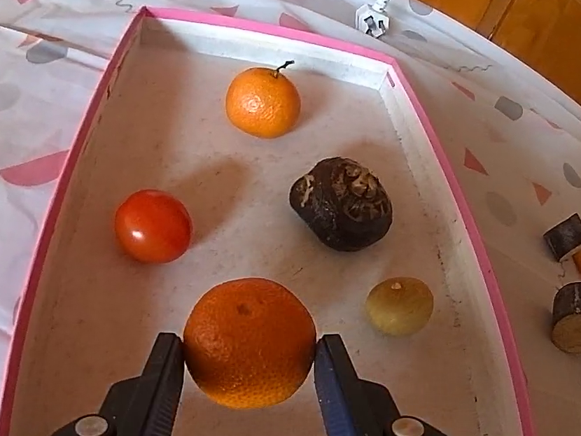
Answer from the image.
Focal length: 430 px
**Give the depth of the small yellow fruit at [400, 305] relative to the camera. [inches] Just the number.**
6.4

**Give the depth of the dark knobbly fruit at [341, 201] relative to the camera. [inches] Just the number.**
7.3

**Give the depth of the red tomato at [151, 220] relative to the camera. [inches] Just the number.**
6.2

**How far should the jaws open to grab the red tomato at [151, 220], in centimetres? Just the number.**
2.9

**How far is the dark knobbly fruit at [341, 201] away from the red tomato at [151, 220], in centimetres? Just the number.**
8.2

